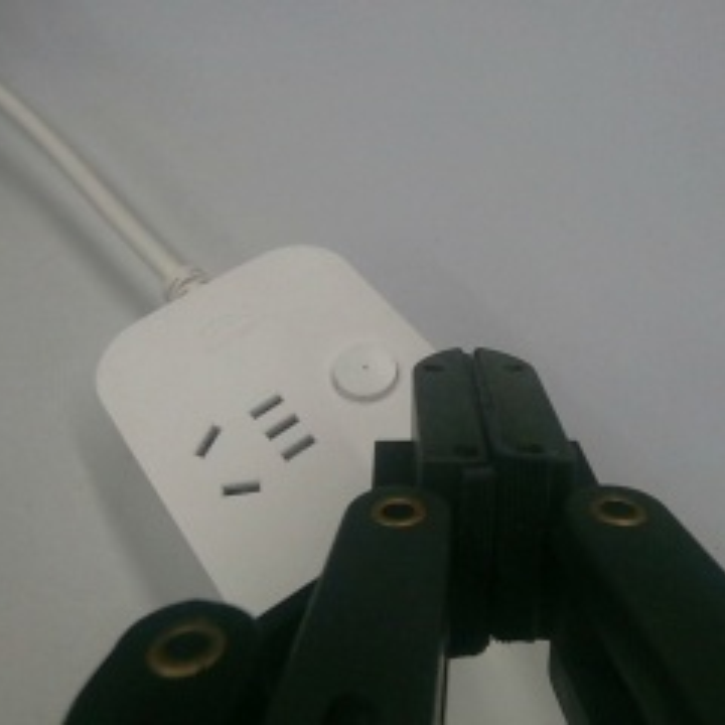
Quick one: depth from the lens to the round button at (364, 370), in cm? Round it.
15 centimetres
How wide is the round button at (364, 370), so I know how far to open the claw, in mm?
14 millimetres
